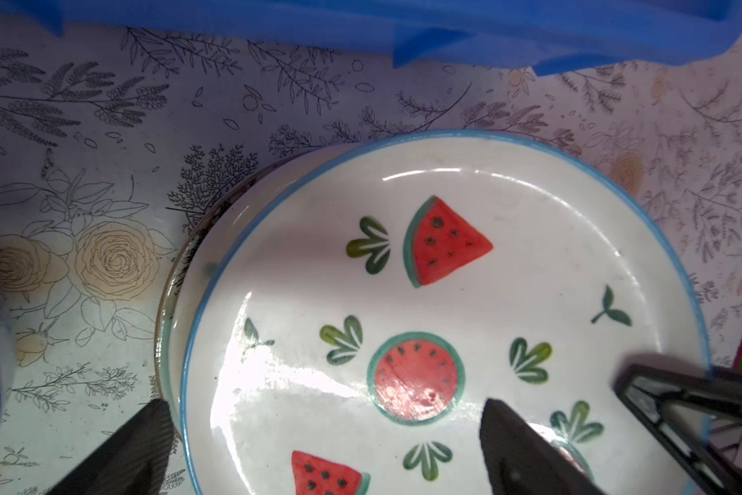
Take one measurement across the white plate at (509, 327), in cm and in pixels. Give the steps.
Real size ≈ 19.5 cm
Edge pixels: (194, 321), (700, 321)
Size in the image = 700 - 194 = 506 px
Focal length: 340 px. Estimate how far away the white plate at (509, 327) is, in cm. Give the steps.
Distance = focal length * real size / size in the image = 340 * 19.5 / 506 = 13.1 cm
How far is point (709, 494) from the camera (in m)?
0.124
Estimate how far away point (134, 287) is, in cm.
17.3
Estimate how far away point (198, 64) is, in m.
0.163
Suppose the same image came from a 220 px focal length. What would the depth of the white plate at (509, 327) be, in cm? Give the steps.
Distance = focal length * real size / size in the image = 220 * 19.5 / 506 = 8.5 cm
